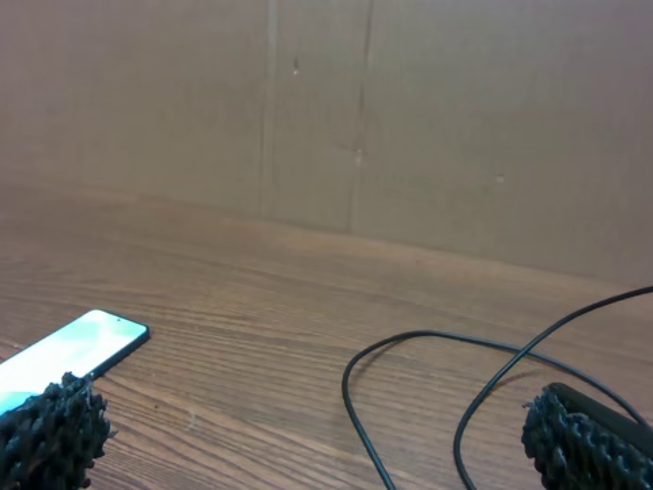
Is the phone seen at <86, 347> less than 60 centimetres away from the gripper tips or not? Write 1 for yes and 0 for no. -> 1
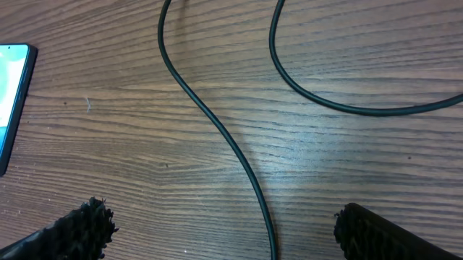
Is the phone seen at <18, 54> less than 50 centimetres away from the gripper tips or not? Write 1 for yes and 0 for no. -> 1
